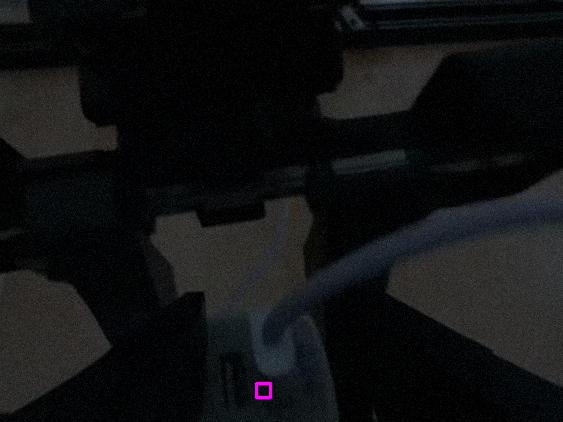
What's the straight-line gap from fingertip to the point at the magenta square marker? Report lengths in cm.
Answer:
About 2.4 cm from the point at the magenta square marker.
